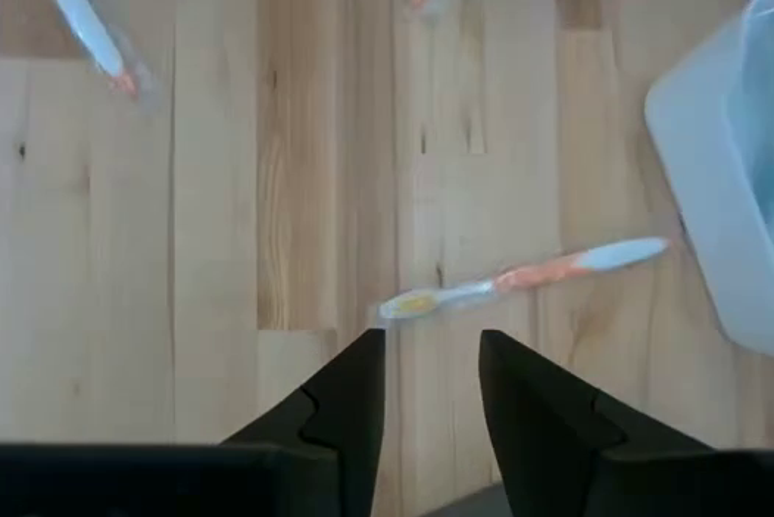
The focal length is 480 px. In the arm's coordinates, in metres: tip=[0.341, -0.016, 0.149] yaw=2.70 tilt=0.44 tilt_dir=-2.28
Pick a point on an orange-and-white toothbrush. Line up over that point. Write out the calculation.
Orange-and-white toothbrush: at (521, 277)
Going straight down, the gripper lands at: (371, 318)
Gap right in the picture ≈ 0.087 m
Gap up in the picture ≈ 0.024 m
Picture right, in the arm's axes = (cos(yaw), sin(yaw)) = (cos(2.70), sin(2.70)) = (-0.904, 0.427)
Picture up, in the arm's axes = (-sin(yaw), cos(yaw)) = (-0.427, -0.904)
Move = gap right · picture right + gap up · picture up = 0.087 · (-0.904, 0.427) + 0.024 · (-0.427, -0.904) = (-0.089, 0.015) m
Goal = tip + move = (0.341, -0.016) + (-0.089, 0.015) = (0.252, -0.001) m
Length of the move = √((-0.089)² + 0.015²) = 0.090 m
Lined up to begin with (within 0.02 m)? 0.090 ≥ 0.02, so no
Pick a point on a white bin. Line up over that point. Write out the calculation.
White bin: at (770, 192)
Going straight down, the gripper lands at: (371, 318)
Gap right in the picture ≈ 0.236 m
Gap up in the picture ≈ 0.076 m
Picture right, in the arm's axes = (cos(yaw), sin(yaw)) = (cos(2.70), sin(2.70)) = (-0.904, 0.427)
Picture up, in the arm's axes = (-sin(yaw), cos(yaw)) = (-0.427, -0.904)
Move = gap right · picture right + gap up · picture up = 0.236 · (-0.904, 0.427) + 0.076 · (-0.427, -0.904) = (-0.246, 0.032) m
Goal = tip + move = (0.341, -0.016) + (-0.246, 0.032) = (0.095, 0.016) m
Length of the move = √((-0.246)² + 0.032²) = 0.248 m
Lined up to begin with (within 0.02 m)? 0.248 ≥ 0.02, so no
